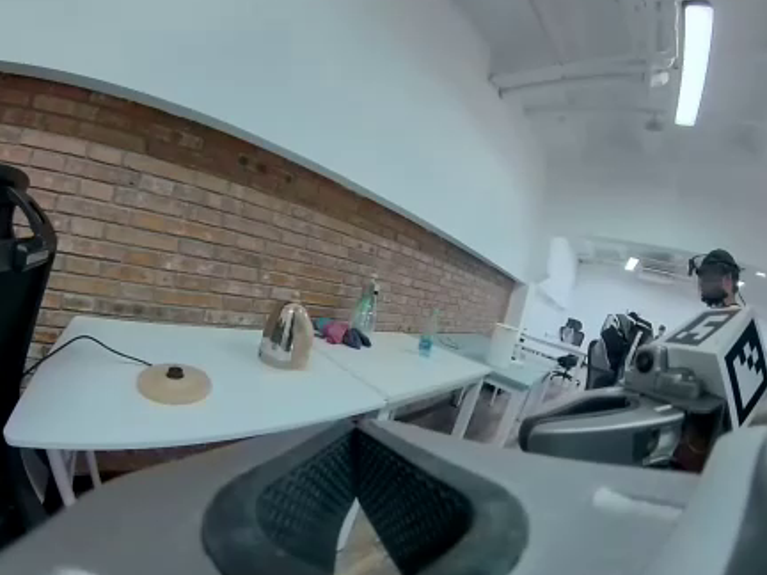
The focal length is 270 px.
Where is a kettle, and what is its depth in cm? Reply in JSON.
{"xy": [286, 338], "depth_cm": 76.0}
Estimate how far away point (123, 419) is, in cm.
34.3
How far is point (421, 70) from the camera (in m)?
1.248
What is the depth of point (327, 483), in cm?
8.2
